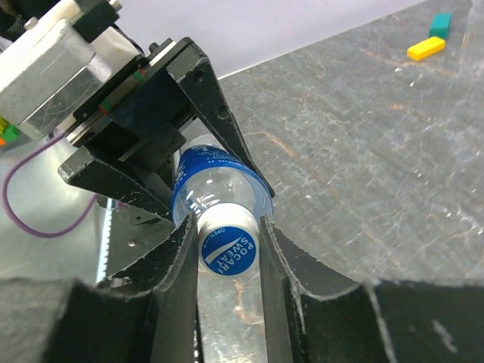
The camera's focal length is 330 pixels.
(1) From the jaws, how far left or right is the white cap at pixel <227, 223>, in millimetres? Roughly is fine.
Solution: I'd say 1 mm left.
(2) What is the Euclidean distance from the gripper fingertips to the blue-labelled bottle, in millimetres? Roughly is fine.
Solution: approx 25 mm
